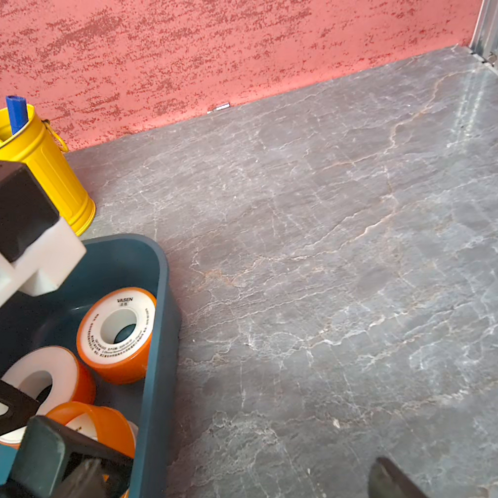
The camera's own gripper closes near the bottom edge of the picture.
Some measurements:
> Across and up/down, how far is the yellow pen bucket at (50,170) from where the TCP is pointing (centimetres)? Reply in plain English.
Relative to where the gripper currently aims, the yellow pen bucket at (50,170) lies 18.9 centimeters to the left and 3.8 centimeters up.
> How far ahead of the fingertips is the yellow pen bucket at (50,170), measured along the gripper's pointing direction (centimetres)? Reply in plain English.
The gripper's remaining advance to be level with the yellow pen bucket at (50,170) is 29.5 centimeters.
